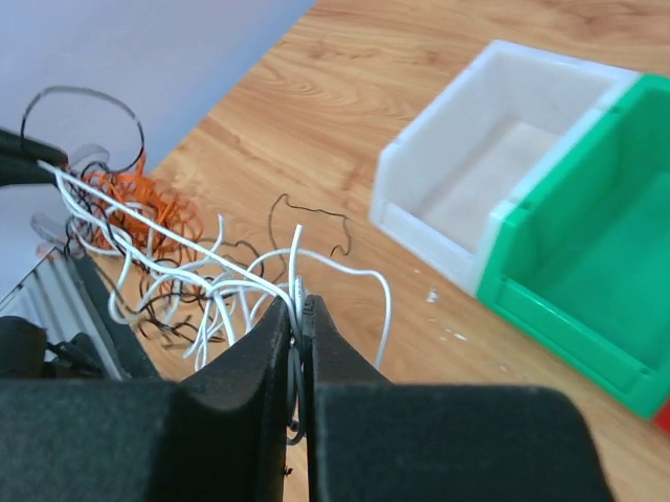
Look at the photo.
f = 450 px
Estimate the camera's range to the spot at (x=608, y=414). ~283 millimeters
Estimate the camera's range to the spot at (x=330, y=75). ~593 millimeters
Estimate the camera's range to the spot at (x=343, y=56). ~603 millimeters
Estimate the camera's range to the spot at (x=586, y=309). ~317 millimeters
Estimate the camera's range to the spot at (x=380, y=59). ~565 millimeters
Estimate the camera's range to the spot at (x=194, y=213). ~568 millimeters
